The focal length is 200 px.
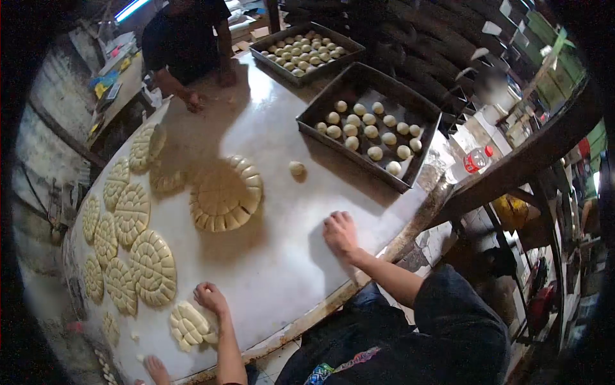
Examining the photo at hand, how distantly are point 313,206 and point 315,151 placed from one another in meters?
0.18

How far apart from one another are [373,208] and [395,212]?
0.07 meters

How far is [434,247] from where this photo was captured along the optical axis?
4.464 ft

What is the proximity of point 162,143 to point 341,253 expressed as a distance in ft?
2.78

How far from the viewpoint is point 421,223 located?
1.814ft

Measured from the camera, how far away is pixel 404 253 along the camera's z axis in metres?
1.35

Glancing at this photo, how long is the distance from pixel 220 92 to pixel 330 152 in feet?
1.89

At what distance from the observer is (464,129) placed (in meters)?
1.60

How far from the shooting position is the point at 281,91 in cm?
73.5

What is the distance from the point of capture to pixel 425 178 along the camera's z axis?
0.59 meters

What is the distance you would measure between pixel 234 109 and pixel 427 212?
2.658ft

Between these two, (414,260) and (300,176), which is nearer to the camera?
(300,176)

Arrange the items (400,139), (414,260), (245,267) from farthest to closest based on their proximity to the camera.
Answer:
(414,260) → (400,139) → (245,267)

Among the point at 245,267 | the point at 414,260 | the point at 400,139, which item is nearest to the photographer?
the point at 245,267

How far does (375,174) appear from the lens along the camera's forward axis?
0.57 metres

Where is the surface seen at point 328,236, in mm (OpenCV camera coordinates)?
(43, 105, 520)

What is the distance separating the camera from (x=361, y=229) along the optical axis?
54.4 cm

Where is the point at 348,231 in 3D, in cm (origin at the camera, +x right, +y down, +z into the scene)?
(9.3, 9.0, 49.8)

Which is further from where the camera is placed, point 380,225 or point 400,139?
point 400,139

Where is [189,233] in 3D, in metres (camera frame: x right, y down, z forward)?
(-0.395, 0.117, 0.537)

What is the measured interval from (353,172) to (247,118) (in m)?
0.45

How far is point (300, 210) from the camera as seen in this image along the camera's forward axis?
0.56m

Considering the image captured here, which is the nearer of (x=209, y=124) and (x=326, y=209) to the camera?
(x=326, y=209)
